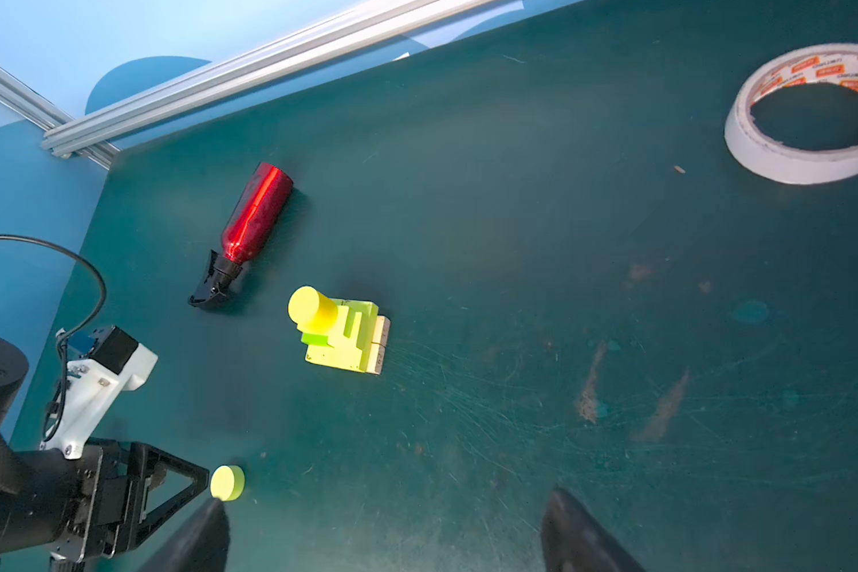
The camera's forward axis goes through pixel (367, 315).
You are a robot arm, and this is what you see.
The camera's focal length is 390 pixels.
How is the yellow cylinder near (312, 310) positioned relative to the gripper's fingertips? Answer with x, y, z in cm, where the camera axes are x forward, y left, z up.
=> (22.3, 5.0, 4.0)
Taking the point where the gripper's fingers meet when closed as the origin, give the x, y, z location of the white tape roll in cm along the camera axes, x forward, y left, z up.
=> (17.6, -28.6, 13.4)
